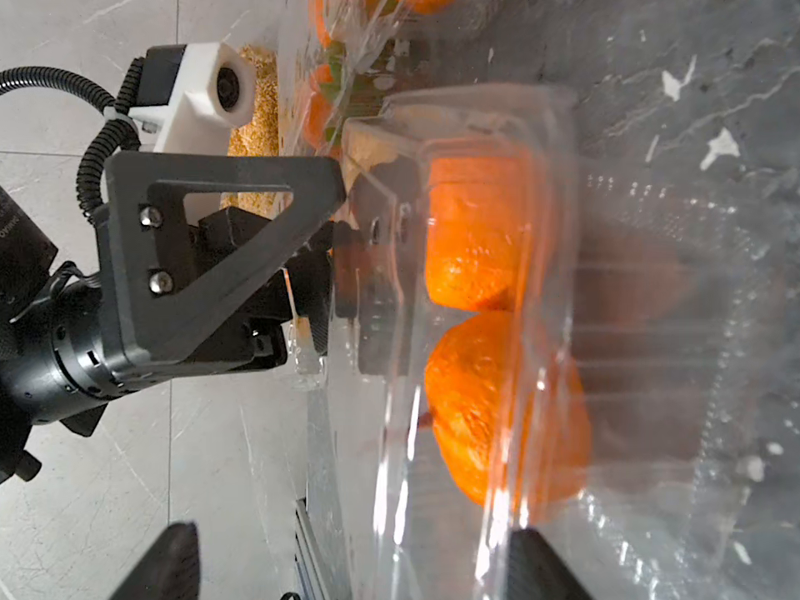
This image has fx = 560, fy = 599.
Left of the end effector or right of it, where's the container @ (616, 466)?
right
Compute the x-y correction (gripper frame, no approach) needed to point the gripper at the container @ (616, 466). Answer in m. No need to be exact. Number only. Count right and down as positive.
0.08, 0.05
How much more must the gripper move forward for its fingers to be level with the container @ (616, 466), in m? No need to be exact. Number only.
0.06
